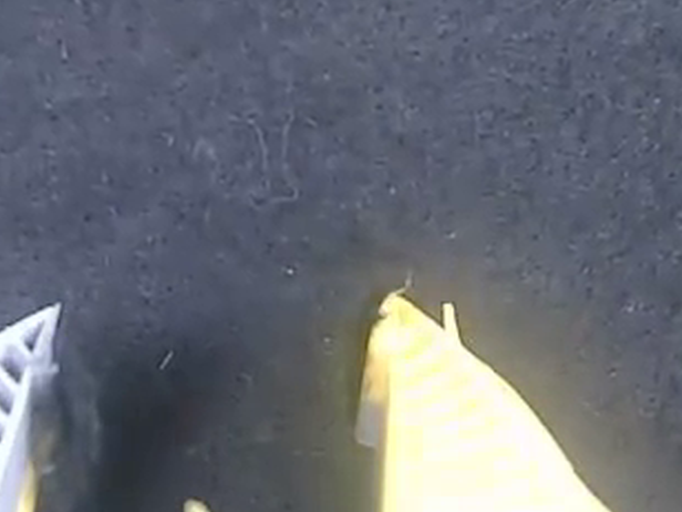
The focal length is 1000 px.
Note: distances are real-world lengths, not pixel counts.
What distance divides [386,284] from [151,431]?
1.56 inches

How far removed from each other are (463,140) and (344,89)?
1.9 centimetres

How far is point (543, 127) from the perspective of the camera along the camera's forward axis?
15.2cm

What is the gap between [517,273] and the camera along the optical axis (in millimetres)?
155

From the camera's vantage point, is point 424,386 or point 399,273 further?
point 399,273

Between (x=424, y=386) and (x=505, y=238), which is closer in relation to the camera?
(x=424, y=386)

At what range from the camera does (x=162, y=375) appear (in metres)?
0.140

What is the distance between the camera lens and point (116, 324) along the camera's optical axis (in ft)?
0.449

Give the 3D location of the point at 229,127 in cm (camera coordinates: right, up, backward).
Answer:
(-1.5, 1.8, -13.7)

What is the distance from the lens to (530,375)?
0.521 ft

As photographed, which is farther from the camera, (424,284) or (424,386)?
(424,284)

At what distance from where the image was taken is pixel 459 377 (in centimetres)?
11.8

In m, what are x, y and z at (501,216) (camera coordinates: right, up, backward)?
(0.023, 0.006, -0.152)

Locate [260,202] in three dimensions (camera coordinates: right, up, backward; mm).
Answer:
(-11, 7, -140)

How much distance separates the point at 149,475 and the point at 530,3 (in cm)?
8.6

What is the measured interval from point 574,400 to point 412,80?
0.181 feet

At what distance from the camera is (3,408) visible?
10.7cm

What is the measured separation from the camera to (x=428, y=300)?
5.96 inches

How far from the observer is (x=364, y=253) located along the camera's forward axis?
0.481 ft

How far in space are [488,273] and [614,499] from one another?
43 millimetres
